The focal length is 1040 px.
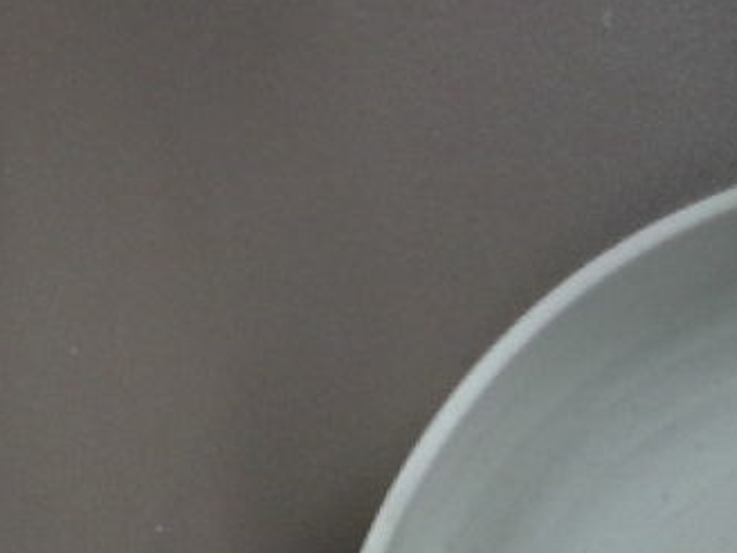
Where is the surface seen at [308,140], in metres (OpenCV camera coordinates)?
(-0.010, -0.023, 0.184)

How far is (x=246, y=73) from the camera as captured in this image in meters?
0.186

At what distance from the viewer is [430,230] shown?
0.183m

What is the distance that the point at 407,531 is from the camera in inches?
6.17

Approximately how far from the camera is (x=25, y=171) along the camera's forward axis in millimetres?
177

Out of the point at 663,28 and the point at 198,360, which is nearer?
the point at 198,360

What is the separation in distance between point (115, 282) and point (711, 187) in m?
0.105

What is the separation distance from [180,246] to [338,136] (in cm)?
3.4

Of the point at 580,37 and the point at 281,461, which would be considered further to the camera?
the point at 580,37

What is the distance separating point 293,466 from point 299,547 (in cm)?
1.3

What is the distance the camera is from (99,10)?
0.185 m

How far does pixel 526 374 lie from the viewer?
162 millimetres

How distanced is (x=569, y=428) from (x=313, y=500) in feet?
0.140

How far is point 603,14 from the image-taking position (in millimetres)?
197

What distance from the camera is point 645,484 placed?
6.71 inches

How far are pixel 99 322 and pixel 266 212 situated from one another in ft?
0.112

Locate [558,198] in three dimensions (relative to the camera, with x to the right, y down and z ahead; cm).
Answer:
(3.3, -1.3, 18.7)

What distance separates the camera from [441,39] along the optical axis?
19.2cm

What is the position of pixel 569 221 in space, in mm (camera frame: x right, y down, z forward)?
(35, -9, 187)

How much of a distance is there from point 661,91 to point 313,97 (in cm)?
6.2

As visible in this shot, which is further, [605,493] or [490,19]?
[490,19]
